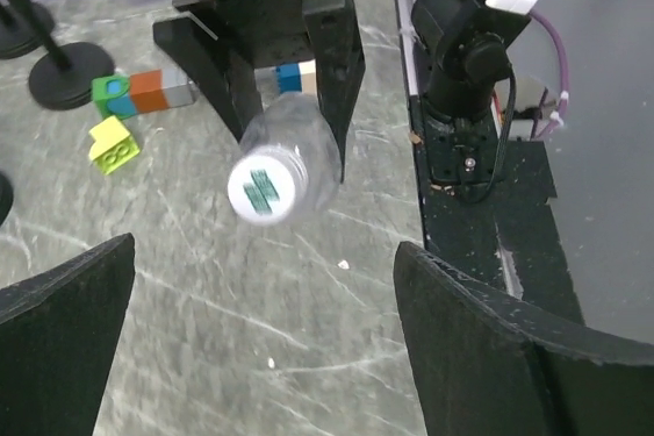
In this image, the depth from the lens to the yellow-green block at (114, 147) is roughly 48.3 cm.
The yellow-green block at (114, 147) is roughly 4.9 cm across.
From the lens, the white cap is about 18.1 cm away.
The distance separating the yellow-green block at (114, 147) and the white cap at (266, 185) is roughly 35.1 cm.
